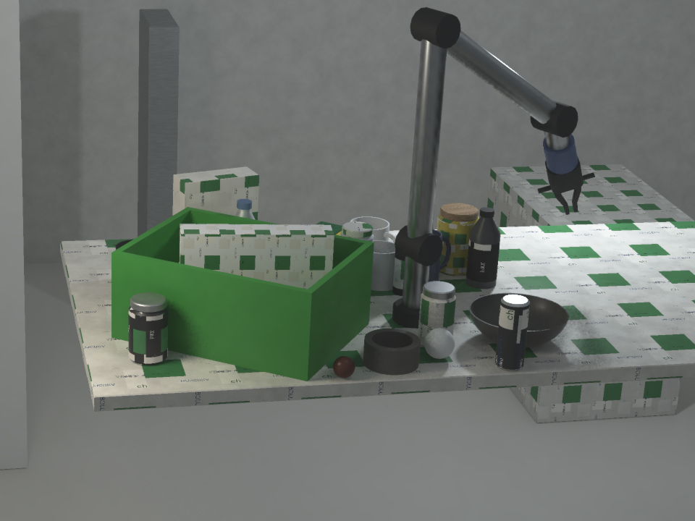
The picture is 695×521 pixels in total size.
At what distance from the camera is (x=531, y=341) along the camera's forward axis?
301.4 centimetres

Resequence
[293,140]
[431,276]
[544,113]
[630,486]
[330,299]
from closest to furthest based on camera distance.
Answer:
[330,299], [544,113], [431,276], [630,486], [293,140]

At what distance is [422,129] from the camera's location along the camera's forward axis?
9.852 feet

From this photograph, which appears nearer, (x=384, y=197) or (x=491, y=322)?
(x=491, y=322)

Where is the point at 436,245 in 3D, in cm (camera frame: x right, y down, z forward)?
(17.0, -2.8, 308.7)

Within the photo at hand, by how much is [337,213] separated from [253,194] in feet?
8.475

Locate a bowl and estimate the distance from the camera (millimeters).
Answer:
(539, 323), 3143 millimeters

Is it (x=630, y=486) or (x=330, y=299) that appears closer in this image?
(x=330, y=299)

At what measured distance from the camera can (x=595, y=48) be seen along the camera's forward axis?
5.871 metres

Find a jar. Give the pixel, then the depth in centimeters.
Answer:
[148, 328], 286.9 centimeters

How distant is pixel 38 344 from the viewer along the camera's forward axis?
5.032 meters

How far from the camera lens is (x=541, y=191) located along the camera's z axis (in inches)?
130.29

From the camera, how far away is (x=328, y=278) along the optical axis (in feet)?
9.463

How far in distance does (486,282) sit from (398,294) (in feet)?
0.633

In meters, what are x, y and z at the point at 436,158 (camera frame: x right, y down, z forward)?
(0.168, -0.193, 3.031)

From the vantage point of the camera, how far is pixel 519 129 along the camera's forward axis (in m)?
5.918

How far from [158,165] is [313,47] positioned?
0.983 metres

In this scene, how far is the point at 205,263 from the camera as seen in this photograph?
299.8 cm

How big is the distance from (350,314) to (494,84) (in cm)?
51.3
